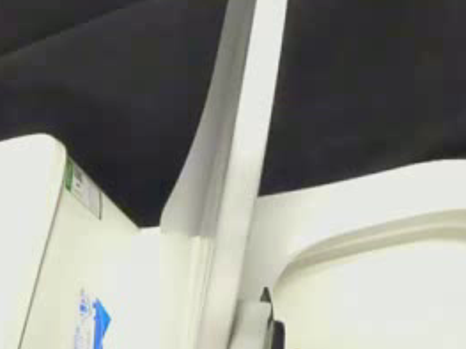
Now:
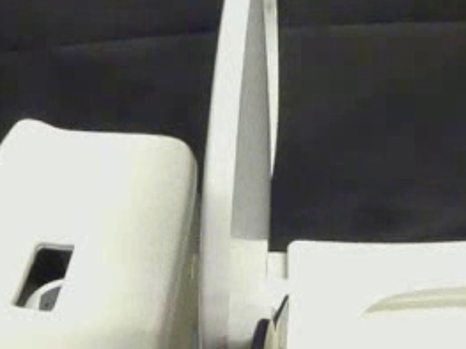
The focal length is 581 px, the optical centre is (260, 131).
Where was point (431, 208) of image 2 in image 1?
[402, 137]
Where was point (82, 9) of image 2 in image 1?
out of view
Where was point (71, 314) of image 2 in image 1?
out of view
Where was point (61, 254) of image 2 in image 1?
out of view
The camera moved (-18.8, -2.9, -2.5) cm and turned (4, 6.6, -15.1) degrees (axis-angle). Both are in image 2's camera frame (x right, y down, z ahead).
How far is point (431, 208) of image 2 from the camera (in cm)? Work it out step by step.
Match in image 1: (402, 137)
Lens distortion: too large to triangulate
Depth by eye ≈ 95.8 cm
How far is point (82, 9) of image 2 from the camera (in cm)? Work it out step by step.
Match in image 1: out of view, so can't triangulate
Depth by eye ≈ 67.2 cm
